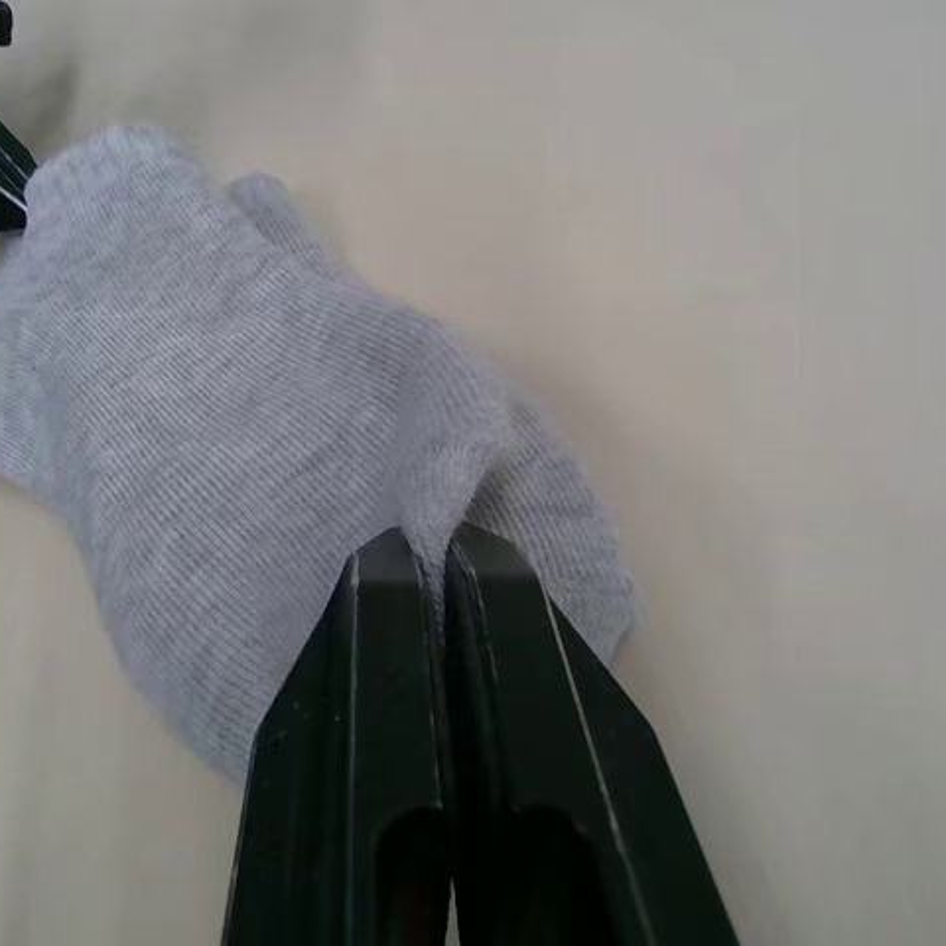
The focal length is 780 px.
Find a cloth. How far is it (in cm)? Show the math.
Position in the image: (227, 412)
Edge pixels: (98, 601), (437, 321)
Size in pixels = sqrt((437 - 98)**2 + (601 - 321)**2) = 440 px
True size ~ 7.1 cm
Distance = focal length * true size / size in pixels = 780 * 7.1 / 440 = 12.6 cm
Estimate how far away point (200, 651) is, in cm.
11.1
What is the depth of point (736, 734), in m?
0.101
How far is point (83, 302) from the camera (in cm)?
15.5
